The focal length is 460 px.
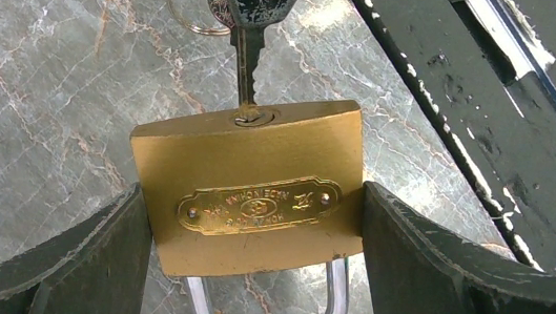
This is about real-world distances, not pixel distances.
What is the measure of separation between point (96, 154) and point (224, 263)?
3.33 inches

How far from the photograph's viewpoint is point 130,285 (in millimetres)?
116

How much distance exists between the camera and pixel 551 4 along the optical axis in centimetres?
23.5

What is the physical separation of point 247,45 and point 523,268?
79 mm

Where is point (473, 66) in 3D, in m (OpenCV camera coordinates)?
(0.097, -0.045, 0.228)

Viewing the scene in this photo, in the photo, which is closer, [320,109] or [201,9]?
[320,109]

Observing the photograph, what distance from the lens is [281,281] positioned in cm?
20.0

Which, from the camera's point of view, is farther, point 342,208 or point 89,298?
point 342,208

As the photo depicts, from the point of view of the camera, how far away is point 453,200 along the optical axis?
0.716 ft

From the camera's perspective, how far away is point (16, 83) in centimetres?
18.9

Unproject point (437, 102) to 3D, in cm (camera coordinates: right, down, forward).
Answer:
(7.7, -2.7, 22.2)

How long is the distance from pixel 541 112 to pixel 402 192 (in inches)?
3.38

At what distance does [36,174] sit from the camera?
0.612ft

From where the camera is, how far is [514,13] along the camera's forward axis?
0.757 feet

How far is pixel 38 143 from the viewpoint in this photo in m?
0.188

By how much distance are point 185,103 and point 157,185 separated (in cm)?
7.7

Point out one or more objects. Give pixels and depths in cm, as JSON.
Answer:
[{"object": "silver key", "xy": [247, 67], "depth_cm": 12.2}, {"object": "brass padlock", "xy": [249, 188], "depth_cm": 13.2}]

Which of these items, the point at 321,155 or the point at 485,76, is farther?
the point at 485,76
